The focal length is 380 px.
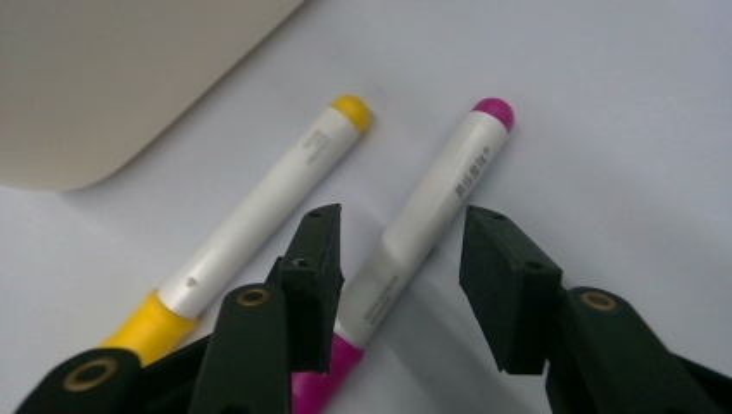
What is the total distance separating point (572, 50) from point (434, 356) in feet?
0.40

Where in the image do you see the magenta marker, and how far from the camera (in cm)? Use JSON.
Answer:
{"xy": [458, 163], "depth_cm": 12.2}

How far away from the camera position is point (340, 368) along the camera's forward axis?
0.11 metres

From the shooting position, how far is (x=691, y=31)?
0.445 feet

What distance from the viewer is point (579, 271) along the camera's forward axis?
4.59 inches

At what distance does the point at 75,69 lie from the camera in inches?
3.95

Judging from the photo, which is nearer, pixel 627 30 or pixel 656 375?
pixel 656 375

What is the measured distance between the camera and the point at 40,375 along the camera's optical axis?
12.5 cm

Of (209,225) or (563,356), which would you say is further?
(209,225)

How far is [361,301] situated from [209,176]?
0.07 meters

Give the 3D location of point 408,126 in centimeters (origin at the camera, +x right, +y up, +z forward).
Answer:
(1.5, 2.9, 13.7)

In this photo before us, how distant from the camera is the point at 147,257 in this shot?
0.13 metres

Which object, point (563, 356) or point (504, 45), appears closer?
point (563, 356)

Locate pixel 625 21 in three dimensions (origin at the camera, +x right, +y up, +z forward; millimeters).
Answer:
(98, 70, 140)

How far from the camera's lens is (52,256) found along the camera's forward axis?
0.14 m

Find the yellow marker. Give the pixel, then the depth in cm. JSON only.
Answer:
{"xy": [277, 199], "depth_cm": 12.1}

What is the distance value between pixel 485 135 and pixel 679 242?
6.8cm

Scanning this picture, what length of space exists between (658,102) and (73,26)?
17.9cm

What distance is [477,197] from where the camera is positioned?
0.416 feet
